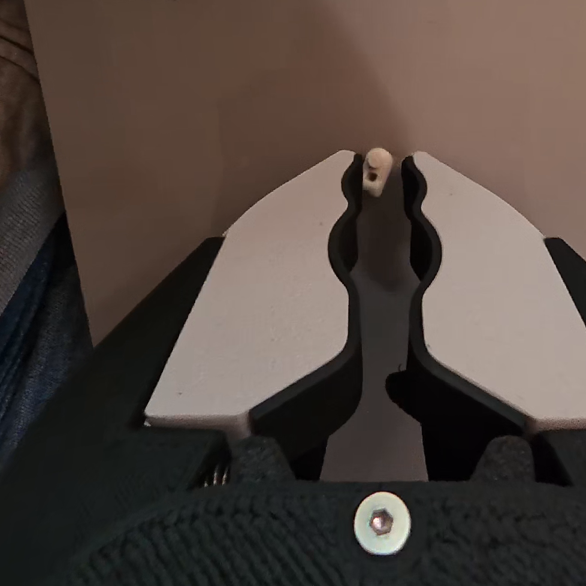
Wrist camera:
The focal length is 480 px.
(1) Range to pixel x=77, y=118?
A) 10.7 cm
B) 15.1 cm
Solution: B) 15.1 cm
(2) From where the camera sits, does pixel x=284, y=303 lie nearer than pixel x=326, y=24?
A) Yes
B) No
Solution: A) Yes
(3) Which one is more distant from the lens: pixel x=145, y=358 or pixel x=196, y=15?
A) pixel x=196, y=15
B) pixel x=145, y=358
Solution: A) pixel x=196, y=15
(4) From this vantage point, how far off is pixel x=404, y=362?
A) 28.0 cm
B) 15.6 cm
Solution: B) 15.6 cm
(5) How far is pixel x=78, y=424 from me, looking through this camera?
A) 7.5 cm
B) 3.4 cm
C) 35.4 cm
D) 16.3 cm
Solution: A) 7.5 cm
